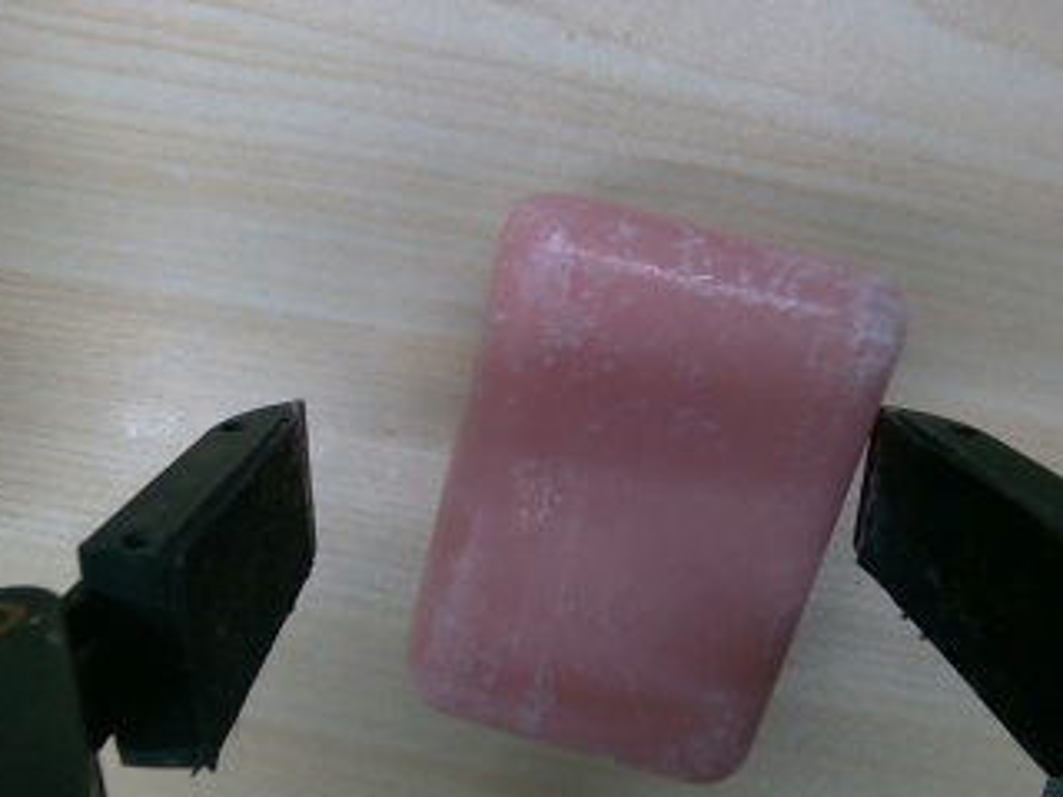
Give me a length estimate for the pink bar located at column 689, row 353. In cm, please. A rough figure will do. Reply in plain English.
Somewhere around 7 cm.
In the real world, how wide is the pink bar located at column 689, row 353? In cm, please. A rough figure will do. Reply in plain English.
That'd be about 5 cm.
